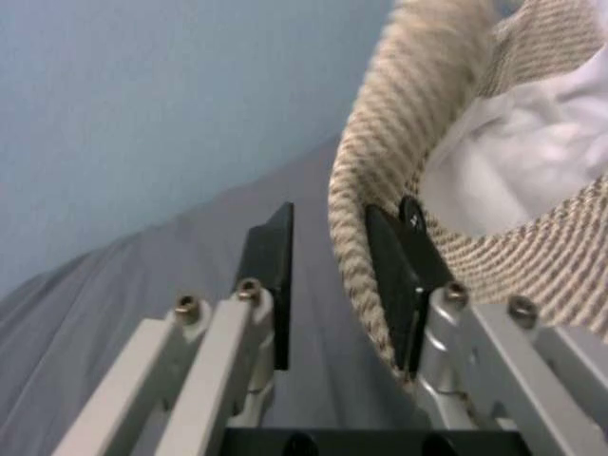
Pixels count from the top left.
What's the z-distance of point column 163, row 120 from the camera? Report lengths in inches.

18.4 inches

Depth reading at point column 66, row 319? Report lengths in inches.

13.4 inches

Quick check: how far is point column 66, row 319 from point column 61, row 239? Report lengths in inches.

8.7 inches

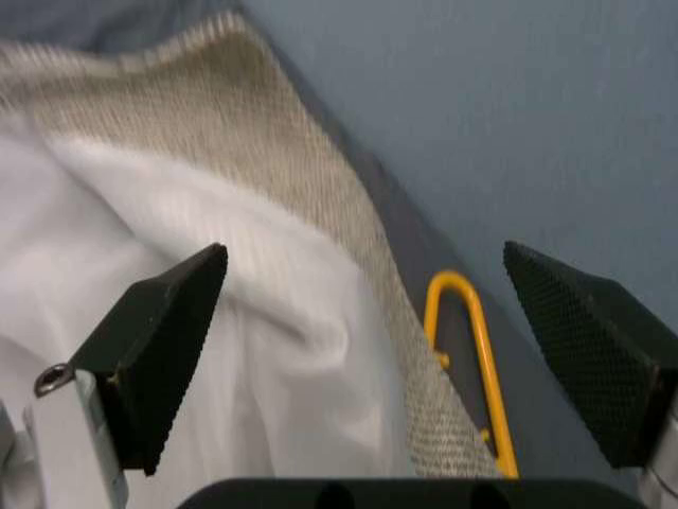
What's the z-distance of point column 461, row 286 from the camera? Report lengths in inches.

13.0 inches

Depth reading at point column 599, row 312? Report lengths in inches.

3.2 inches

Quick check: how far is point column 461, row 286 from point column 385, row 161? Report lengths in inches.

5.8 inches

